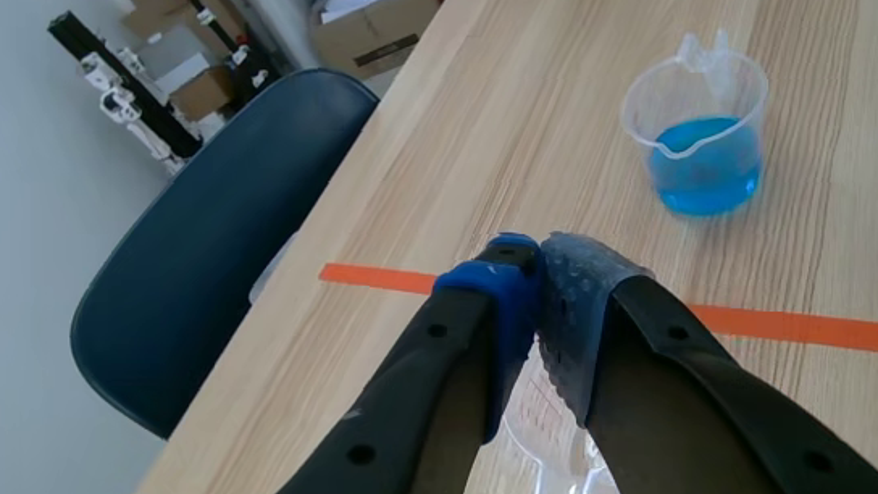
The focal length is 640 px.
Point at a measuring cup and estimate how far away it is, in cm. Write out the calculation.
Location: (693, 110)
Edge pixels: (673, 58), (744, 201)
Size in pixels = sqrt((744 - 673)**2 + (201 - 58)**2) = 160 px
Actual size ~ 11.2 cm
Depth = focal length * actual size / size in pixels = 640 * 11.2 / 160 = 44.8 cm
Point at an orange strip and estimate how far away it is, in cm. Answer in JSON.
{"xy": [772, 325], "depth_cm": 39.6}
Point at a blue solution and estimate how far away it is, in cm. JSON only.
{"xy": [715, 180], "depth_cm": 42.0}
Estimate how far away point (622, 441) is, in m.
0.099
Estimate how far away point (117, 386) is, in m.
0.595
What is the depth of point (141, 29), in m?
2.305
